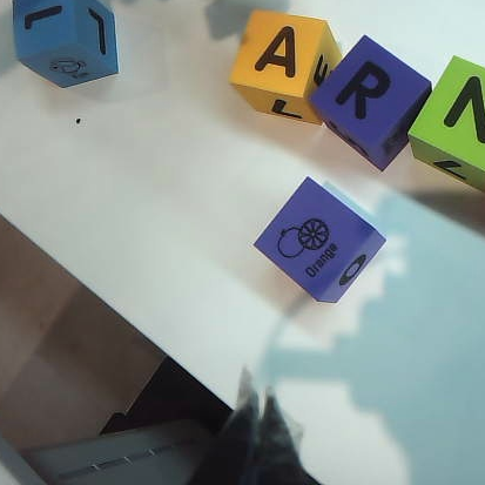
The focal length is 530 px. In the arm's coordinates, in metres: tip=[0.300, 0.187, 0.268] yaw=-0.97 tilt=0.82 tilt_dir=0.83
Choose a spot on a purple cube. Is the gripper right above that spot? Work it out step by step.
Purple cube: at (322, 244)
Where the gripper would land: (397, 358)
Error right in the image ≈ -0.036 m
Error up in the image ≈ 0.063 m
Image right, in the arm's axes = (cos(yaw), sin(yaw)) = (cos(-0.97), sin(-0.97)) = (0.565, -0.825)
Image up, in the arm's axes = (-sin(yaw), cos(yaw)) = (0.825, 0.565)
Move = error right × image right + error up × image up = -0.036 × (0.565, -0.825) + 0.063 × (0.825, 0.565) = (0.032, 0.065) m
New position = tip + move = (0.300, 0.187) + (0.032, 0.065) = (0.332, 0.252) m
Length of the move = √(0.032² + 0.065²) = 0.072 m
Lined up (within 0.02 m)? 0.072 ≥ 0.02, so no
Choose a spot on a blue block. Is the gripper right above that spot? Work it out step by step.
Blue block: at (64, 29)
Where the gripper would land: (397, 358)
Error right in the image ≈ -0.224 m
Error up in the image ≈ 0.219 m
Image right, in the arm's axes = (cos(yaw), sin(yaw)) = (cos(-0.97), sin(-0.97)) = (0.565, -0.825)
Image up, in the arm's axes = (-sin(yaw), cos(yaw)) = (0.825, 0.565)
Move = error right × image right + error up × image up = -0.224 × (0.565, -0.825) + 0.219 × (0.825, 0.565) = (0.054, 0.309) m
New position = tip + move = (0.300, 0.187) + (0.054, 0.309) = (0.354, 0.496) m
Length of the move = √(0.054² + 0.309²) = 0.314 m
Lined up (within 0.02 m)? 0.314 ≥ 0.02, so no
